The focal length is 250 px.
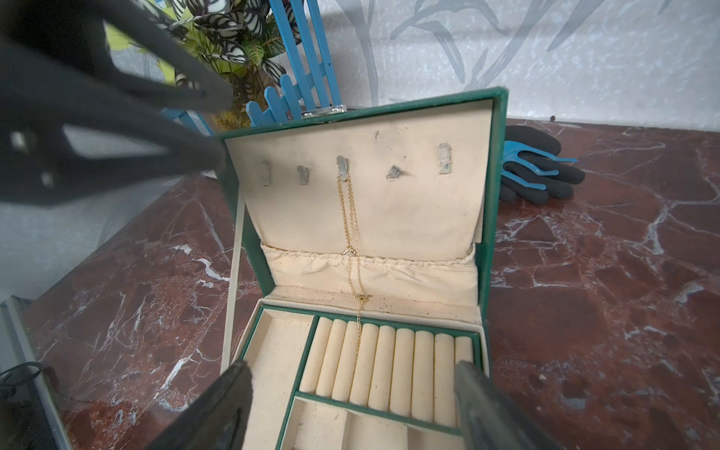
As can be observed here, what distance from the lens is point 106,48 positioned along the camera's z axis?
0.125m

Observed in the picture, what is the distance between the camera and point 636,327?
237 millimetres

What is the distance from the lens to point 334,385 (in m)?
0.218

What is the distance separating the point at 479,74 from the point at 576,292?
40.3 cm

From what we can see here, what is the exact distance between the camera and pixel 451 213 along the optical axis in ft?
0.668

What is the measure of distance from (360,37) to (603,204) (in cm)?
52.6

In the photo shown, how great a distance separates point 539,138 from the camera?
37.3 centimetres

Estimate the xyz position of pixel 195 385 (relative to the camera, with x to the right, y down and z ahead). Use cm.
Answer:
(-18.7, 17.7, 30.2)

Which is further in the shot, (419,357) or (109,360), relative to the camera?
(109,360)

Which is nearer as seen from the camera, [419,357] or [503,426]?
[503,426]

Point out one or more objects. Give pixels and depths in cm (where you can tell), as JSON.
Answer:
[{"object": "ring rolls", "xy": [385, 362]}, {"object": "open jewelry box", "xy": [495, 195], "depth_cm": 18.3}, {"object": "jewelry chain", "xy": [353, 218]}, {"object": "lid hook", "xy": [342, 167], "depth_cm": 21.1}]

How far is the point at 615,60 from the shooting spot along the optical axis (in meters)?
0.382

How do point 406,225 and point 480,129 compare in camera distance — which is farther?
point 406,225

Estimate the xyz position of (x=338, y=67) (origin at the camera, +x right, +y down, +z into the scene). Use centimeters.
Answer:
(-3.2, -37.2, 63.0)

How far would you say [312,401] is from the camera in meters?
0.210

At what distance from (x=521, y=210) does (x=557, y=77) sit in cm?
26.1

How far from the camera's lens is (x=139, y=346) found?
35.4cm

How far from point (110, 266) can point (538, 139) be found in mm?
764
